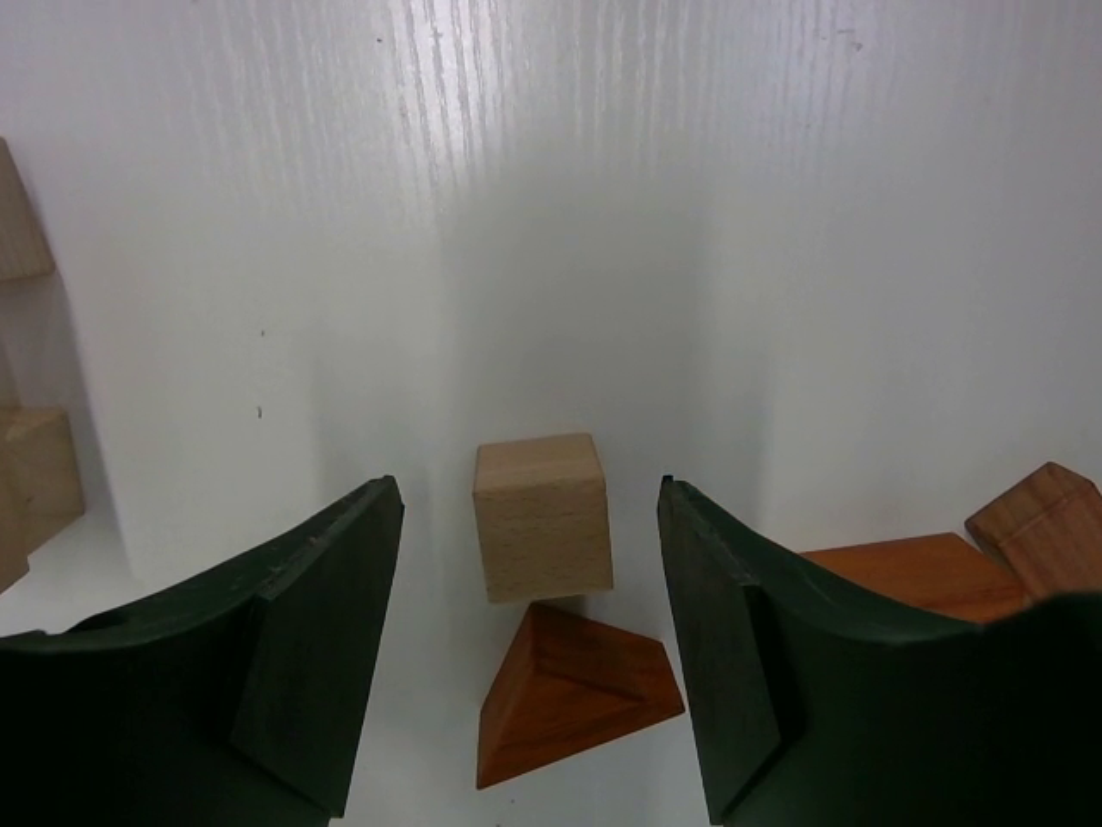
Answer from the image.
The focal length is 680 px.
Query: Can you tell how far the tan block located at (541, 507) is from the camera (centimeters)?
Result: About 15.1 cm.
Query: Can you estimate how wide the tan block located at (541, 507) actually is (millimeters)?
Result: Something like 29 mm.
